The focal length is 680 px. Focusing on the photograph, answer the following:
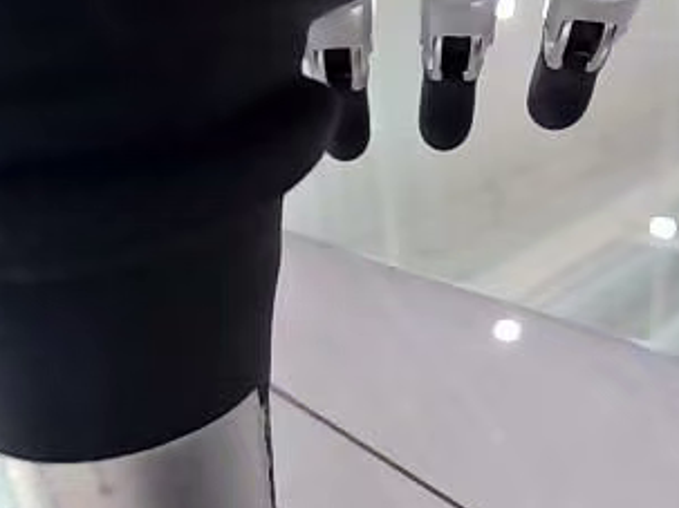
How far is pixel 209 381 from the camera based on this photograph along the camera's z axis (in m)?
0.067

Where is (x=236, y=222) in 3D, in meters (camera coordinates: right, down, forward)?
(-0.009, -0.003, 0.063)

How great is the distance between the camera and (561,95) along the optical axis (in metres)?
0.175

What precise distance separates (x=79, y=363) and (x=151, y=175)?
0.019 metres

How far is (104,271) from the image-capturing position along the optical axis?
57 millimetres

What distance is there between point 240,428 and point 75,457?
0.017 m

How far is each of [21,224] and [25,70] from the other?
0.012 metres

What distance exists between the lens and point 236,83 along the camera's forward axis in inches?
2.31

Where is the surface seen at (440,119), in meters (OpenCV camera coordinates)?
(0.031, -0.040, 0.205)

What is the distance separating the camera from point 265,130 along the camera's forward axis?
0.206 ft

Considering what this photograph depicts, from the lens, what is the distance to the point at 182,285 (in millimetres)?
62

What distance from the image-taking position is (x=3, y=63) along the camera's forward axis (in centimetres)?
4.7

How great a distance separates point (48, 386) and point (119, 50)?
30mm

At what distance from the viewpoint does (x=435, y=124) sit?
0.679 ft

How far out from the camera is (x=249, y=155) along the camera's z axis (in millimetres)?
61

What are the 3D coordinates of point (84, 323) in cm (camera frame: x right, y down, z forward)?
(-2.2, 0.6, 5.8)
